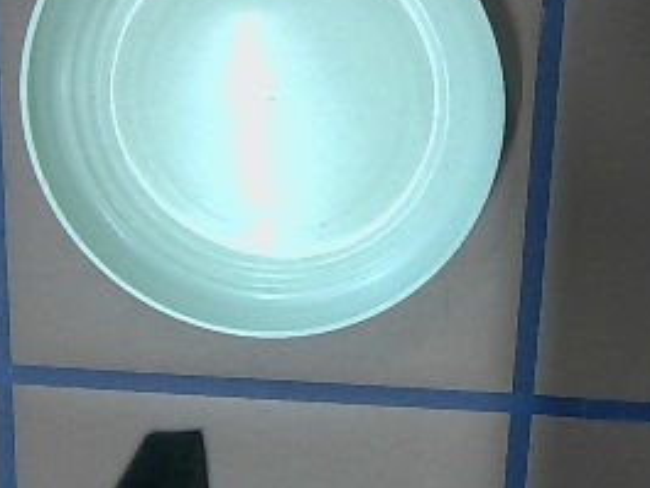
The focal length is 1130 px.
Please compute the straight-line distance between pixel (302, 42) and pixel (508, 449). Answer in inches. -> about 8.1 in
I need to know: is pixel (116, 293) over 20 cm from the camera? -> yes
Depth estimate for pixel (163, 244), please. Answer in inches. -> about 20.1 in
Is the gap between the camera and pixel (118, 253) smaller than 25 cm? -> no
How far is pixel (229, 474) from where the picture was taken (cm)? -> about 53.7 cm
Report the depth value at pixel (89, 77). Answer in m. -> about 0.498 m
